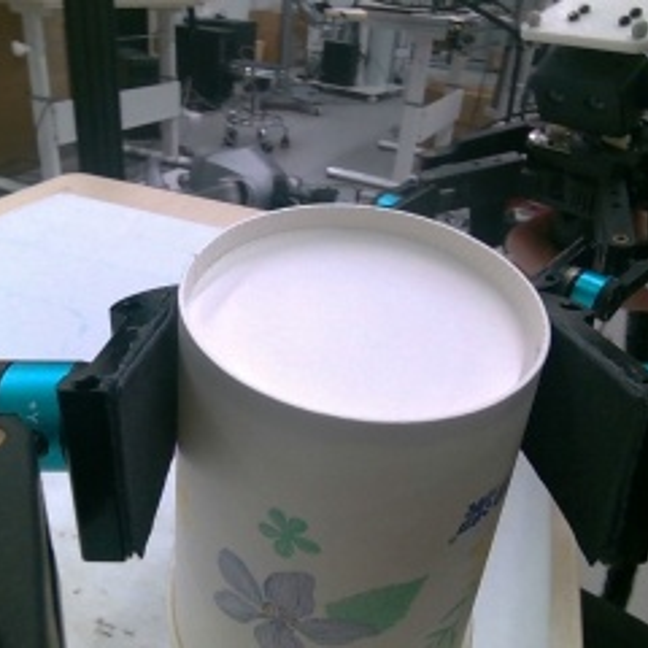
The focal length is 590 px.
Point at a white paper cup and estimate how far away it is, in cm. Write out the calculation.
Location: (365, 330)
Edge pixels: (181, 424), (523, 433)
Span in pixels = √((523 − 181)² + (433 − 424)²) = 342 px
Physical span ≈ 4.8 cm
Depth = focal length × physical span / span in pixels = 590 × 4.8 / 342 = 8.3 cm
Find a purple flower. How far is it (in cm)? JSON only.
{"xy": [276, 606], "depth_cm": 8.6}
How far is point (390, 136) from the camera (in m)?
3.570
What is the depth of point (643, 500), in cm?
7.3
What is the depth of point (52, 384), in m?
0.080
